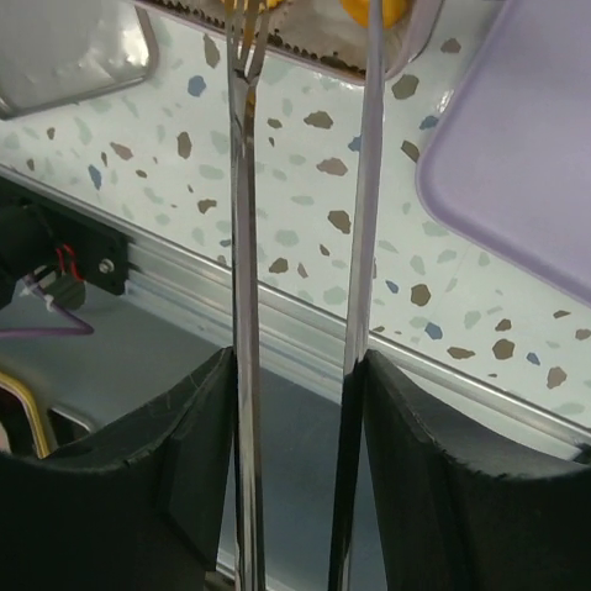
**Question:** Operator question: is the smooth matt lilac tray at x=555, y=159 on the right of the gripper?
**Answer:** Yes.

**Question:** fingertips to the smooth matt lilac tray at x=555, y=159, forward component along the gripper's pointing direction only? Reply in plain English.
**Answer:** Measured along the approach axis, the fingertips are short of the smooth matt lilac tray at x=555, y=159 by 146 millimetres.

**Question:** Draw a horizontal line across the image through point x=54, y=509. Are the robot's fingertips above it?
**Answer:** Yes.

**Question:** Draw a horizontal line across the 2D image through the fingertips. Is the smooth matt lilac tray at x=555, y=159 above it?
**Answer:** Yes.

